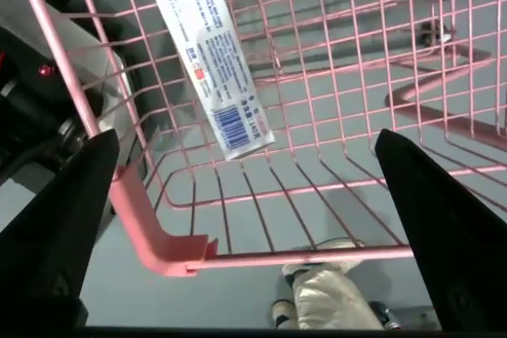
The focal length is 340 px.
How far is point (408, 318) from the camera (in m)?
1.153
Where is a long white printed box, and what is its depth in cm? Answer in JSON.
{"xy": [204, 50], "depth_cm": 23.1}
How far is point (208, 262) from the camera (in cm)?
22.9
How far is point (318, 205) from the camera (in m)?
1.035
